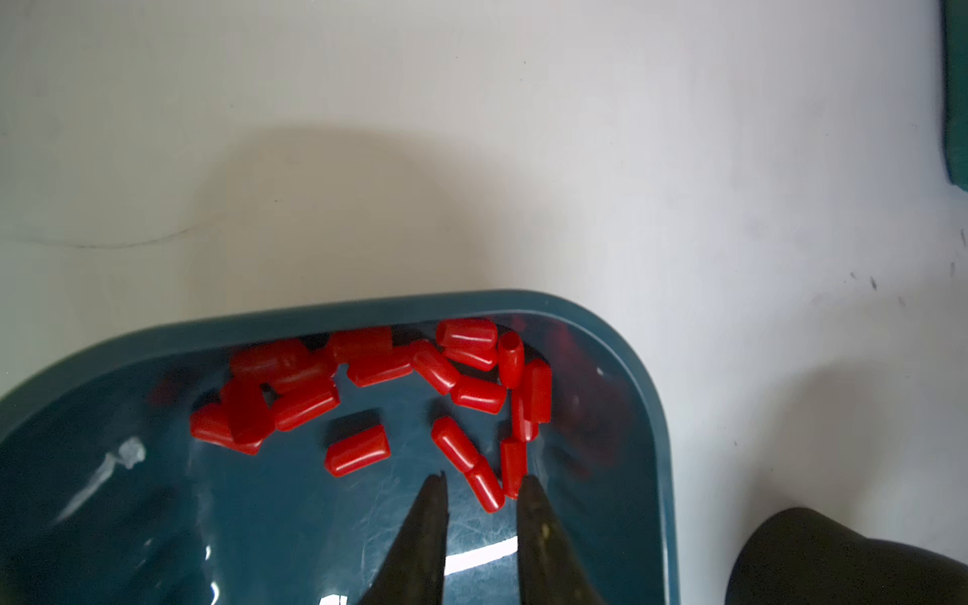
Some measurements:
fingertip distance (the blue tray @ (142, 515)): 10.8 centimeters
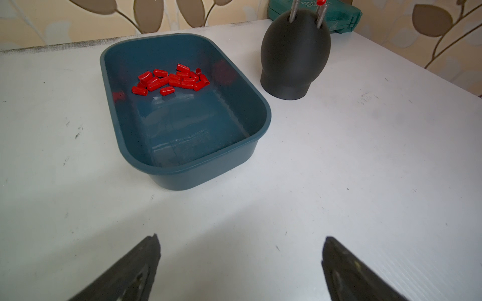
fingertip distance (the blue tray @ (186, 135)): 18.7 centimeters
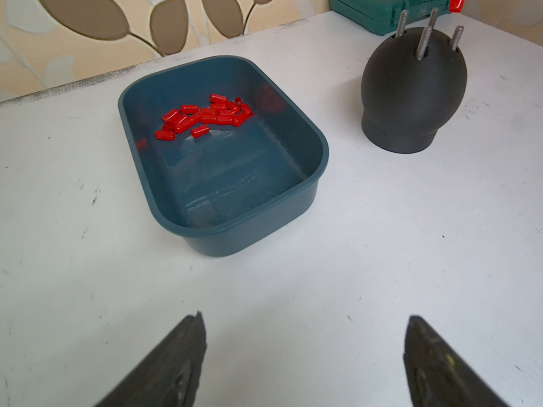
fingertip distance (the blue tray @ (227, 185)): 23.1 centimeters
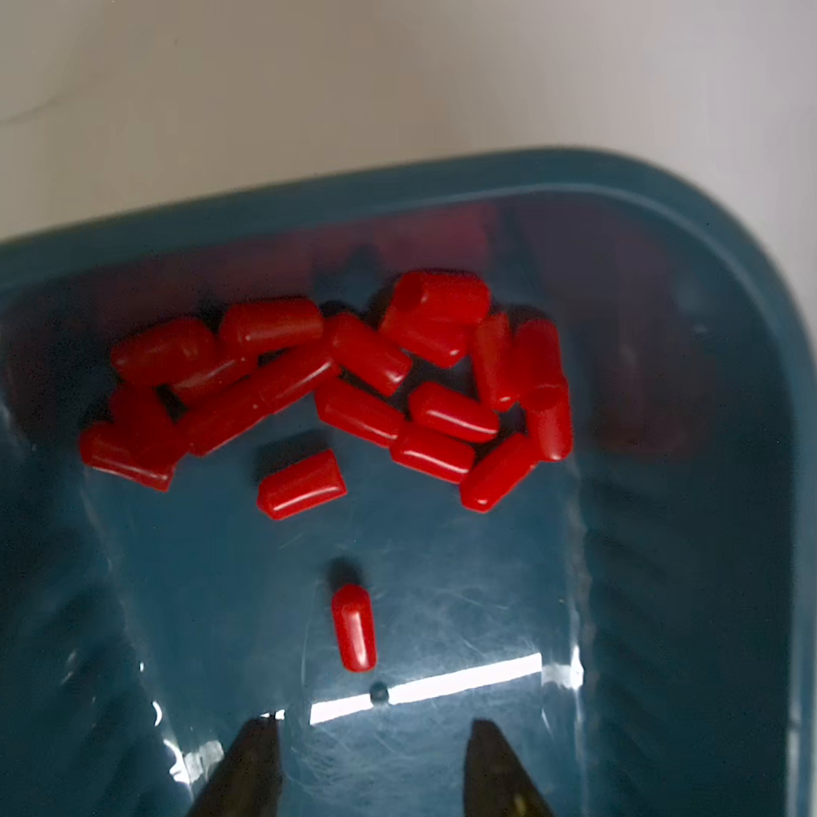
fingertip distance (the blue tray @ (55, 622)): 8.3 centimeters
